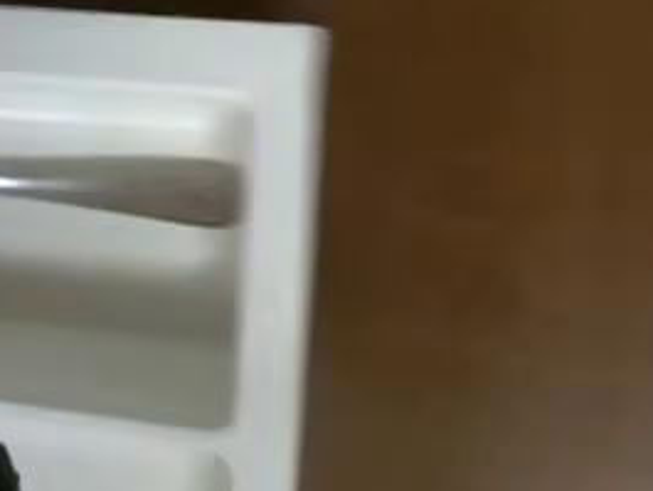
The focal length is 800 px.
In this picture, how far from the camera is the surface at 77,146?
28.4 centimeters
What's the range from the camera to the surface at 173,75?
22.1 centimeters
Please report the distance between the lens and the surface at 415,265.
26.4 centimeters
